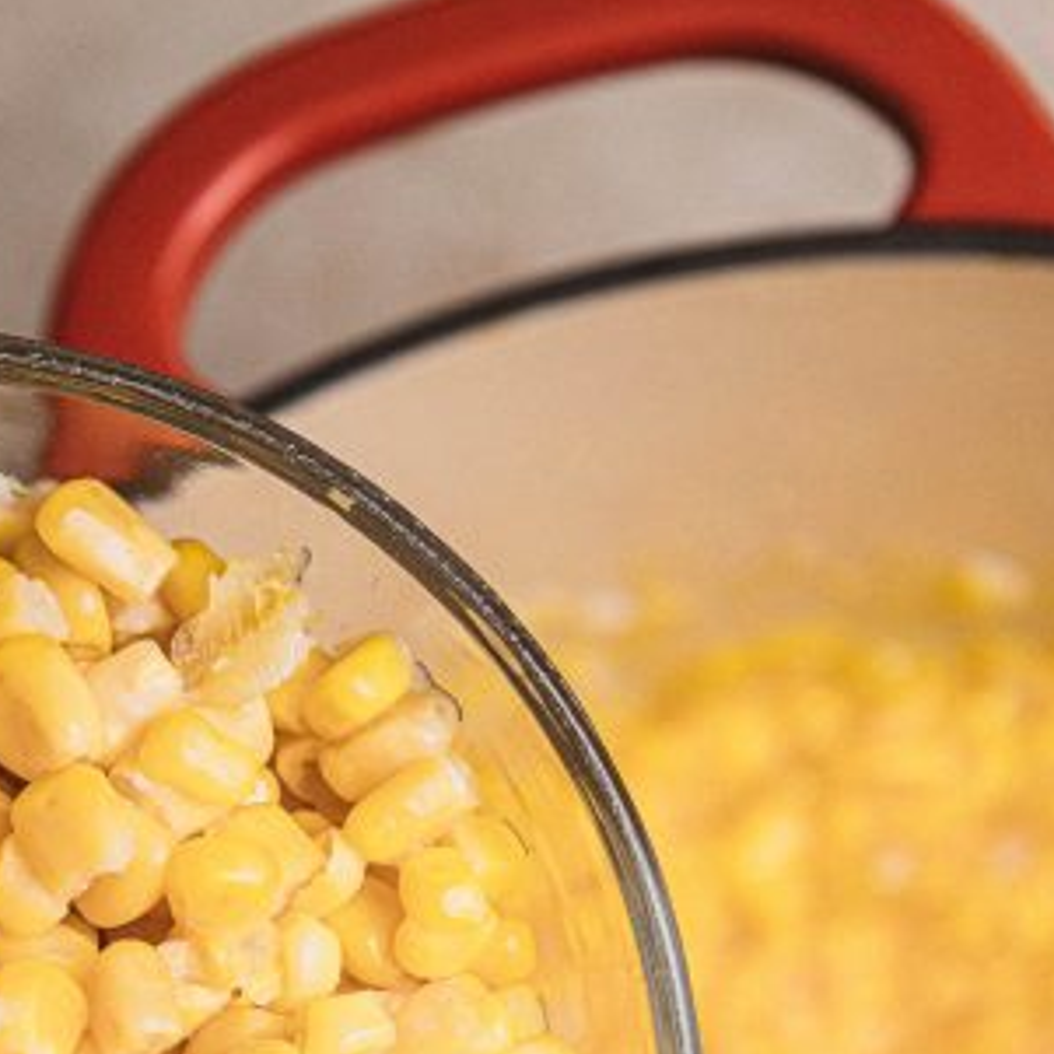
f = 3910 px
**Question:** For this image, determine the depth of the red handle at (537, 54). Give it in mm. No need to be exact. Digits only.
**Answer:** 381

